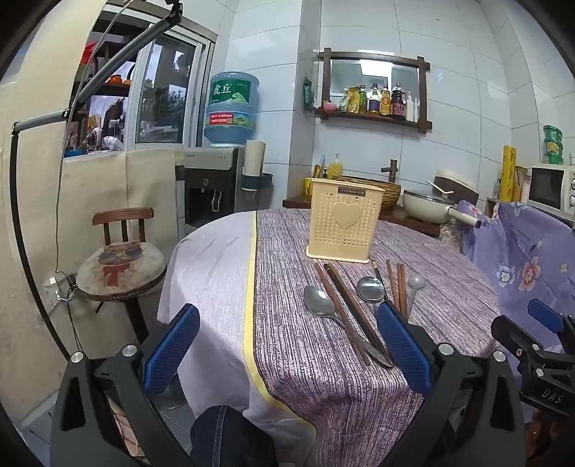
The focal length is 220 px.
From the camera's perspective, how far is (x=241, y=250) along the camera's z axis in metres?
0.439

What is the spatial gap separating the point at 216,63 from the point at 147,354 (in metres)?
1.494

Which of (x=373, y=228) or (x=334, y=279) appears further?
(x=373, y=228)

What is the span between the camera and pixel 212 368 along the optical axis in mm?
239

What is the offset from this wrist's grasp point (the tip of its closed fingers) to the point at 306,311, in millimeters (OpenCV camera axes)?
(24, 56, 145)

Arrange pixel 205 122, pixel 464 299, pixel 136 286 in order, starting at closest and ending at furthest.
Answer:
pixel 464 299, pixel 136 286, pixel 205 122

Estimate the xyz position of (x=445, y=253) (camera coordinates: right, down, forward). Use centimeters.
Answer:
(45.7, 3.6, 52.4)

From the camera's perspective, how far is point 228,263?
0.382 m

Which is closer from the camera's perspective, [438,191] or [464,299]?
[464,299]

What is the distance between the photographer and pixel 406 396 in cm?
16.0

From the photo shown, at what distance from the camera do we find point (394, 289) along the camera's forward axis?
0.328 m

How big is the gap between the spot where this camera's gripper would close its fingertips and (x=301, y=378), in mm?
106

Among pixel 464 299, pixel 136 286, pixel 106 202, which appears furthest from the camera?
pixel 106 202

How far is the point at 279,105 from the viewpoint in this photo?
1.005 metres

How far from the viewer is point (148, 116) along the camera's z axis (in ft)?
2.610

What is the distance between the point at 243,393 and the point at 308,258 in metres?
0.278

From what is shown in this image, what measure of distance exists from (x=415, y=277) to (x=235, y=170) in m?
0.834

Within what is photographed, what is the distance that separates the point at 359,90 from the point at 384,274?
1244 millimetres

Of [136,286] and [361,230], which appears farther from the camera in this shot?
[136,286]

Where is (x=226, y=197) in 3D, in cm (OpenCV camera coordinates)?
(-28.2, -20.2, 96.7)

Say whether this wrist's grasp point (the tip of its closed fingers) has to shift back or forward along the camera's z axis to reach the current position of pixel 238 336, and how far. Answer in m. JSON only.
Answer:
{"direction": "forward", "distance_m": 0.090}

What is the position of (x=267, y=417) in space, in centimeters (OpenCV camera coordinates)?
(-2.3, 20.1, 19.1)

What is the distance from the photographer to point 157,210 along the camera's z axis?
0.920 meters

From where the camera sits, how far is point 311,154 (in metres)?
1.376

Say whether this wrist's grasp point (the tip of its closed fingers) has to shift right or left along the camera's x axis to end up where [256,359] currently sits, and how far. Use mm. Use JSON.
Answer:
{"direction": "left", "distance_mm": 32}

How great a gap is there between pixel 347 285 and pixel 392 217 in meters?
0.703

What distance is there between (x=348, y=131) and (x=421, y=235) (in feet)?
2.996
